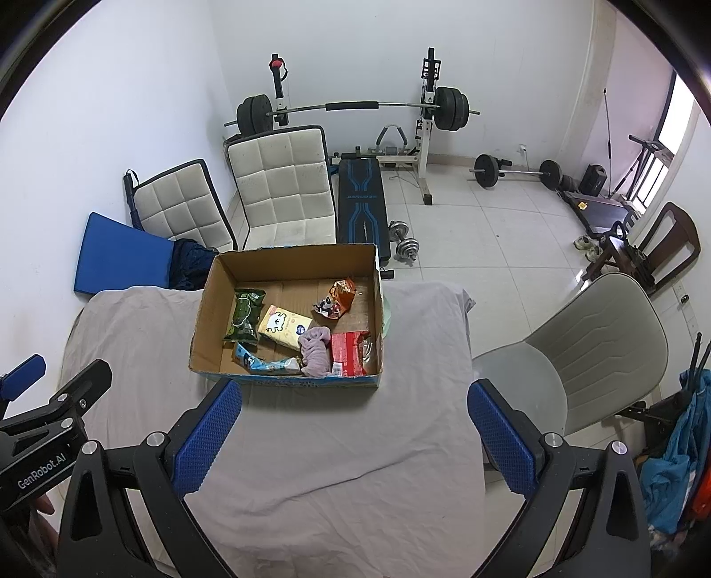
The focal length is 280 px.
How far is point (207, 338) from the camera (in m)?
0.481
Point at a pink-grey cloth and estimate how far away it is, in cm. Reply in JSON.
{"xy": [317, 351], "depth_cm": 47.9}
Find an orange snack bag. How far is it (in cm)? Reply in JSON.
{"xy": [338, 297], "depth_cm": 54.2}
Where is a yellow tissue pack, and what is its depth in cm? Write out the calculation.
Location: (285, 328)
Edges: (277, 343), (290, 311)
Span in pixels = sqrt((290 - 277)**2 + (343 - 311)**2) = 35 px
Real span ~ 6.6 cm
Depth = focal length * real span / span in pixels = 280 * 6.6 / 35 = 52.8 cm
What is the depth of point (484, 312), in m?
1.363
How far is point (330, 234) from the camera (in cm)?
113.5
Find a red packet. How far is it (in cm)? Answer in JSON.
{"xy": [349, 354], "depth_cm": 49.1}
